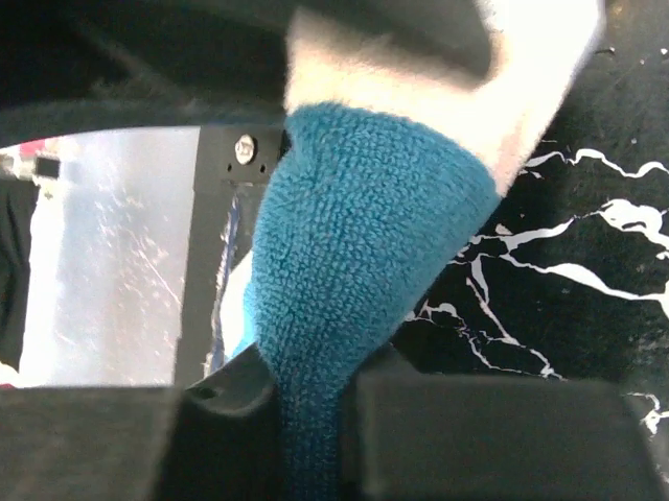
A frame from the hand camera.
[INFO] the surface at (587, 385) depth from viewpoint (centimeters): 3.3
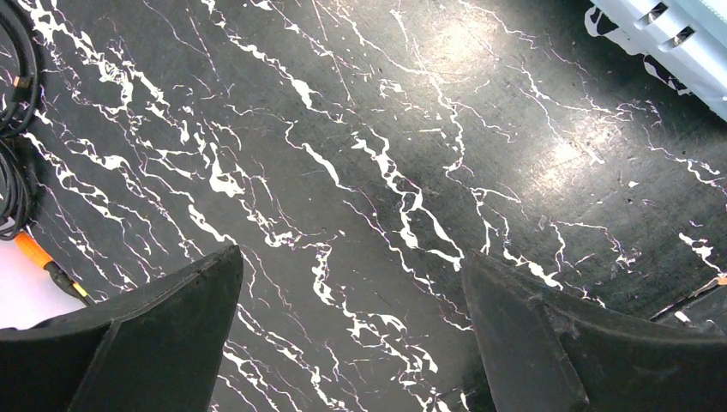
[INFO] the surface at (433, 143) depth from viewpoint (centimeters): 31.2
